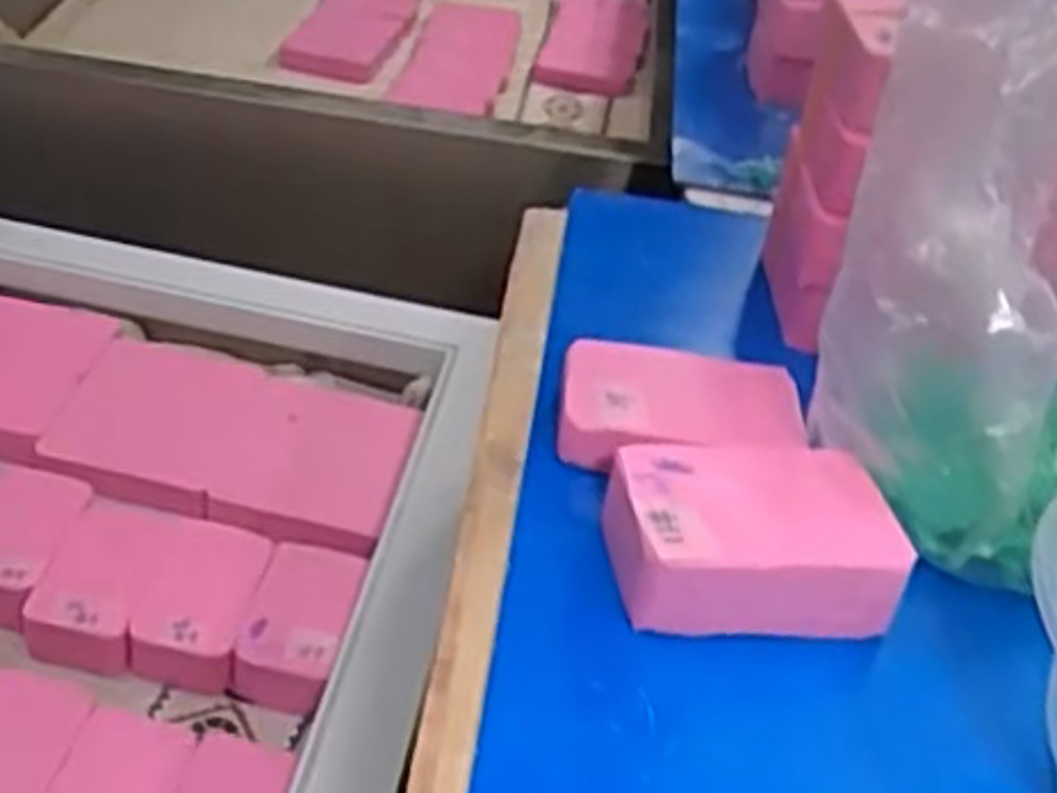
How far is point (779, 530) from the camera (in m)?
0.34
